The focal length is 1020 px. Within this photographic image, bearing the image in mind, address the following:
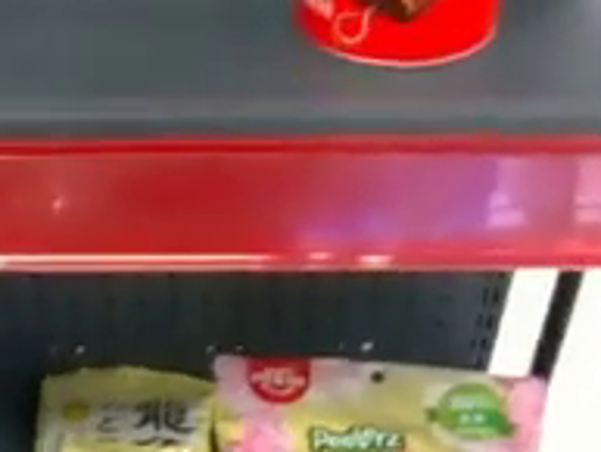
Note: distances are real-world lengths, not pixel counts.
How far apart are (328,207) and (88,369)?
1.666 feet

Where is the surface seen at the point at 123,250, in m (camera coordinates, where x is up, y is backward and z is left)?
(-0.008, -0.306, 0.053)

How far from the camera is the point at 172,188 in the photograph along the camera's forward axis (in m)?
0.303

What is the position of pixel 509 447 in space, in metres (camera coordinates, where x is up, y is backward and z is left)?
(-0.116, -0.545, -0.108)

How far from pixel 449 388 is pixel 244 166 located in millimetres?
271

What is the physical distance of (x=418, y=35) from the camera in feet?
1.083

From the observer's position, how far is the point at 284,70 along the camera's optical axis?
0.330 m

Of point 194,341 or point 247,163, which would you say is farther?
point 194,341

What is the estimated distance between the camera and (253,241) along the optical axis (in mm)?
308

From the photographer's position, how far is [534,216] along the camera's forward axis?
0.319m

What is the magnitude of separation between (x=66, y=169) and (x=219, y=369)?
0.267 metres

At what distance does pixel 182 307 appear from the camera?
0.759m

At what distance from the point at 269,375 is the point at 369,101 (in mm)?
261

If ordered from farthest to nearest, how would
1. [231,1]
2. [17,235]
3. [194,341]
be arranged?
[194,341], [231,1], [17,235]

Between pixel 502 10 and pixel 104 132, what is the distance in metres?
0.149

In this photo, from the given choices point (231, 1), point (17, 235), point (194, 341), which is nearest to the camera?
point (17, 235)

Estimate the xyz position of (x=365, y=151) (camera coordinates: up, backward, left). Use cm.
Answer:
(2.1, -30.8, -1.8)

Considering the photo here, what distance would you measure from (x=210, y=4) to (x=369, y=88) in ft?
0.258

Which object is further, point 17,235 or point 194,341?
point 194,341

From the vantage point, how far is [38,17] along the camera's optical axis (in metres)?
0.359

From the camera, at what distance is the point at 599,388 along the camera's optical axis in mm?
1545

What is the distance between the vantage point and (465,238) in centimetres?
31.8
